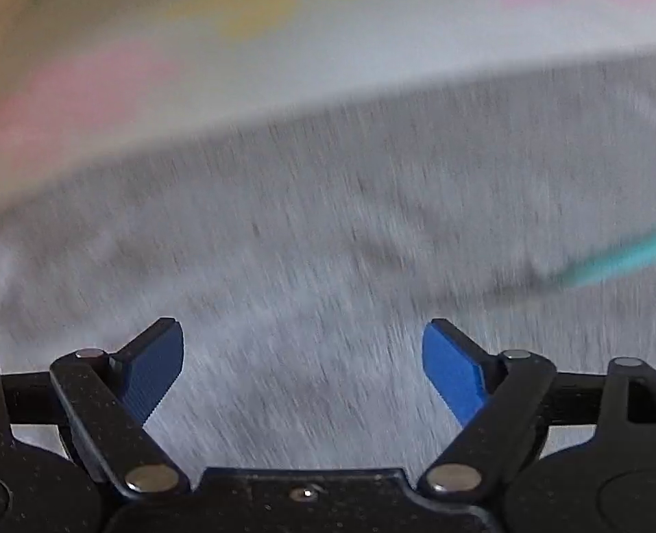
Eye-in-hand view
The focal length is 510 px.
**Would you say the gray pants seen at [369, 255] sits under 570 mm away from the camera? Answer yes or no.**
Yes.

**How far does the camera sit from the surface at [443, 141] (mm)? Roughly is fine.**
303 mm.

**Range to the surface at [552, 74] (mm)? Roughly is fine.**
330 mm.

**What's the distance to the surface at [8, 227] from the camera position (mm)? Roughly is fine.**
311 mm.

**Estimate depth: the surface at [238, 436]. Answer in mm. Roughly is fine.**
194 mm.

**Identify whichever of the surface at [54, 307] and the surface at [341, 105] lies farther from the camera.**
The surface at [341, 105].

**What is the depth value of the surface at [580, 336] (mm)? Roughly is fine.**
200 mm.

